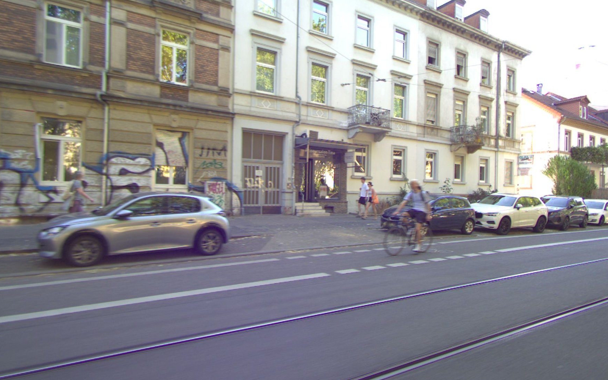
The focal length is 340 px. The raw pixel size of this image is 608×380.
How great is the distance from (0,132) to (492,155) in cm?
2820

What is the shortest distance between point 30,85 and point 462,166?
23773 mm

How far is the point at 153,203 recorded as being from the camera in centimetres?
876

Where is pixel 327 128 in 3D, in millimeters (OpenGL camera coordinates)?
(1228, 3065, -17712)

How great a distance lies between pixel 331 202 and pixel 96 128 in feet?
35.7

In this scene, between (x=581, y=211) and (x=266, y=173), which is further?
(x=581, y=211)

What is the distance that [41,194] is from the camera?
11.5 metres

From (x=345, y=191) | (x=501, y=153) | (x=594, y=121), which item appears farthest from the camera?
(x=594, y=121)

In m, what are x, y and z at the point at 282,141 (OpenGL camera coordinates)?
(-1.04, 2.21, -16.34)

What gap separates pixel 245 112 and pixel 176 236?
8.45m

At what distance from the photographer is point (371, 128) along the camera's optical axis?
1866cm

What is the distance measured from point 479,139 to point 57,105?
922 inches

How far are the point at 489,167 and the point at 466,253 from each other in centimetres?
1976

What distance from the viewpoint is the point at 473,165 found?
2457 centimetres

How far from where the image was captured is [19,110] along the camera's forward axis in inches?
436

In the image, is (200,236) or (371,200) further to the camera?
(371,200)

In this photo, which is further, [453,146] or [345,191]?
[453,146]

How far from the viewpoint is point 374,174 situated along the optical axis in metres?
19.5

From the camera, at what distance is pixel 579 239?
11459mm

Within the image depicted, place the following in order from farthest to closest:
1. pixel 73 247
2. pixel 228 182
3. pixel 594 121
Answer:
pixel 594 121 → pixel 228 182 → pixel 73 247

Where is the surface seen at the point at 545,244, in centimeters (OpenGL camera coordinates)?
(724, -157, -1031)

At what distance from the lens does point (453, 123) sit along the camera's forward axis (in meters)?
24.4

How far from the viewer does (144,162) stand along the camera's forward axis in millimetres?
12934
